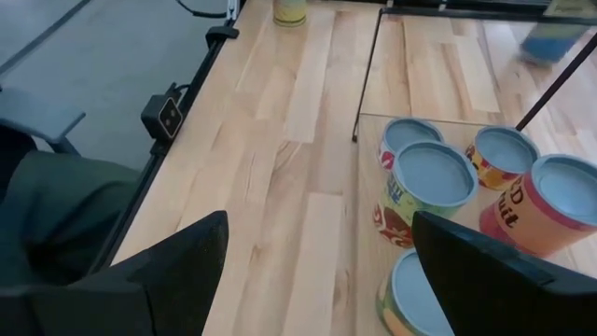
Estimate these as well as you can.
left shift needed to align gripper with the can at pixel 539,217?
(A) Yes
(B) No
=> B
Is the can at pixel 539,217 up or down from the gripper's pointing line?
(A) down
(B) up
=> A
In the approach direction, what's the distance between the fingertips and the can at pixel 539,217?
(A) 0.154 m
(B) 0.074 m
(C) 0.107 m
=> C
